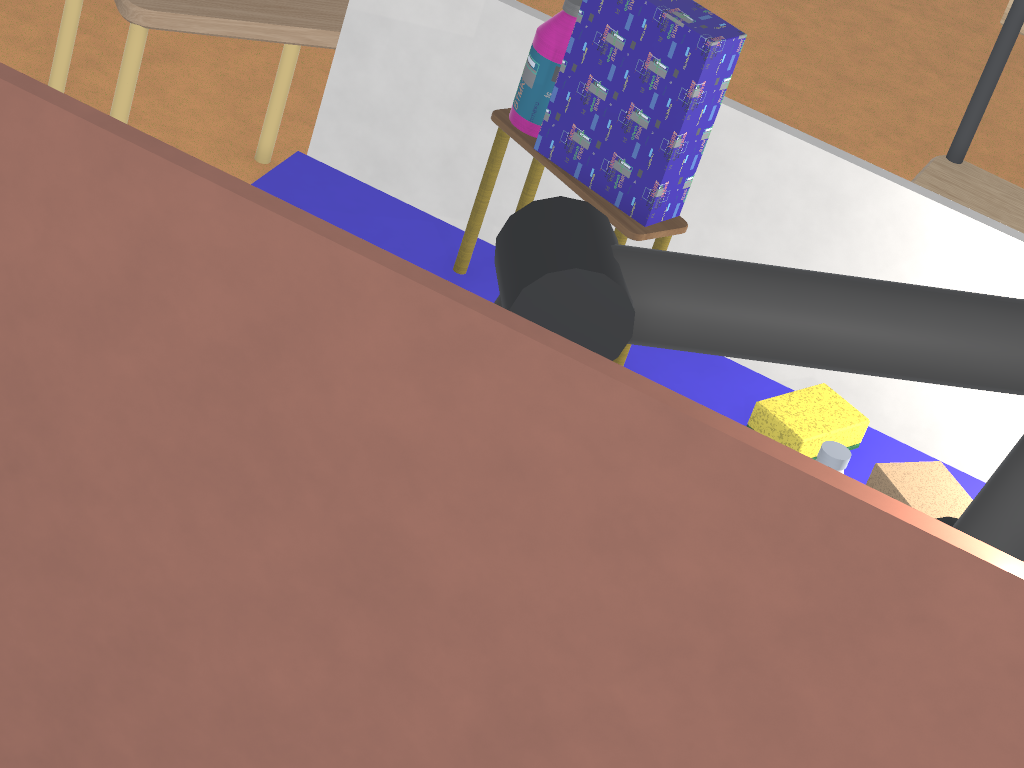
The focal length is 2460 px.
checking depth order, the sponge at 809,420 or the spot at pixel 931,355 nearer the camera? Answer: The spot at pixel 931,355
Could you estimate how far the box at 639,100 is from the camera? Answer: 8.2 ft
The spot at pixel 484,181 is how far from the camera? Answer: 8.8 ft
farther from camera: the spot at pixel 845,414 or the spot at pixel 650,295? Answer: The spot at pixel 845,414
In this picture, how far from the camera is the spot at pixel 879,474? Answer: 8.4 ft
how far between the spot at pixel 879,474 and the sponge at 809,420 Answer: 0.3 ft
